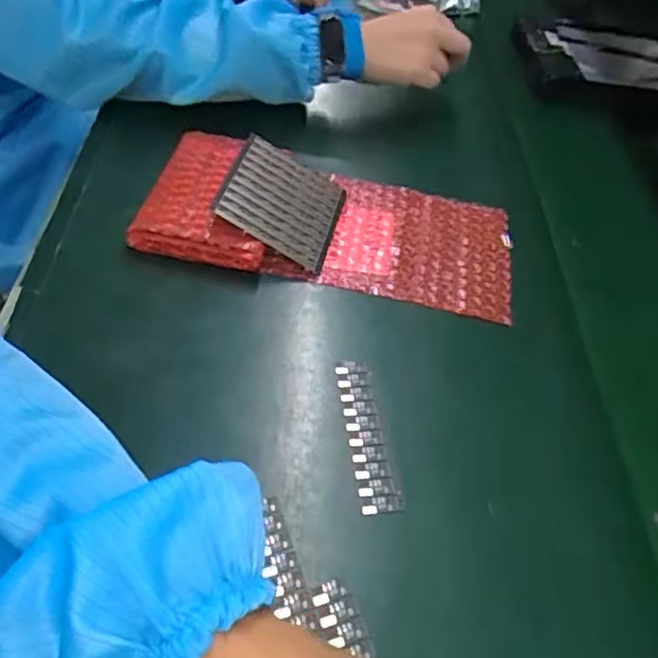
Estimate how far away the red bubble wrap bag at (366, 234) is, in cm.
47.2
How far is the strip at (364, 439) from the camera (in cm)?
36.3
